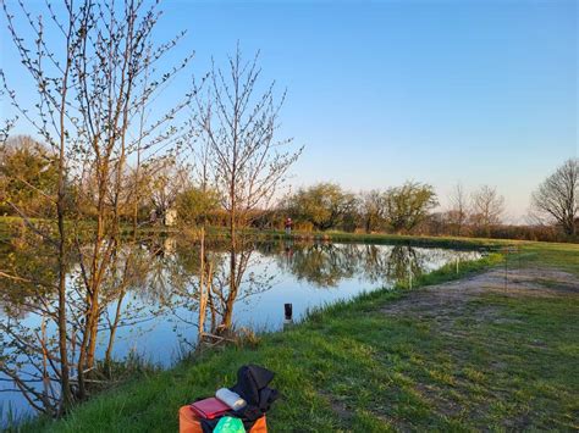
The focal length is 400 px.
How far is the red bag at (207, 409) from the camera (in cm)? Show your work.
Opposite edges: (190, 405), (230, 410)
True size ≈ 24.2 cm
Size in pixels = √((230 - 190)² + (410 - 405)²) = 40 px
Distance = focal length · true size / size in pixels = 400 · 24.2 / 40 = 242.0 cm
